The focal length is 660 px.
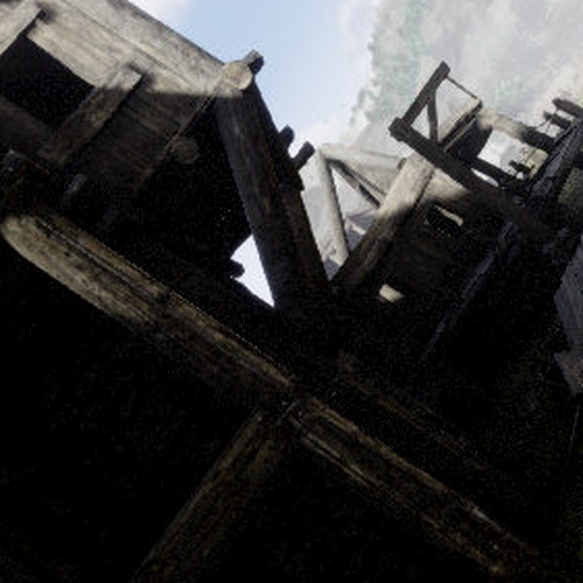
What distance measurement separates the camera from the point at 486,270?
47.7 ft

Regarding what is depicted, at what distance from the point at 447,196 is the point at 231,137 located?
11.2 meters

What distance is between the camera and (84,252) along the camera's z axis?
17.7 ft

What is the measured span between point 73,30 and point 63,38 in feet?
0.50

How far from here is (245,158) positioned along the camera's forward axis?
25.1 ft

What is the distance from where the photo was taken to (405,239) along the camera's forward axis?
58.6 feet

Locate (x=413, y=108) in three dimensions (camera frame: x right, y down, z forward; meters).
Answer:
(2.27, -3.22, 11.96)

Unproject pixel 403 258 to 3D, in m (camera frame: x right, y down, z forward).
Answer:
(3.13, -0.84, 17.85)

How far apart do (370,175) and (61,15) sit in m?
14.5

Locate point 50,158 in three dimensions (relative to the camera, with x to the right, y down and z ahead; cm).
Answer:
(-254, -140, 791)

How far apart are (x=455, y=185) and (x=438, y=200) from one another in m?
0.60

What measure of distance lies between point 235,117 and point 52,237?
9.77 feet

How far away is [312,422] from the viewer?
16.2 feet

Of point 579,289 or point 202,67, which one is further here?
point 579,289

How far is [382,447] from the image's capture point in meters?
4.95

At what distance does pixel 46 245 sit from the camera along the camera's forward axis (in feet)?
17.8

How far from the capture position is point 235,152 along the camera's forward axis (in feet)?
25.2

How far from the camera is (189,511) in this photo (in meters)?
4.99

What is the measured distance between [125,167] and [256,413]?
3994mm
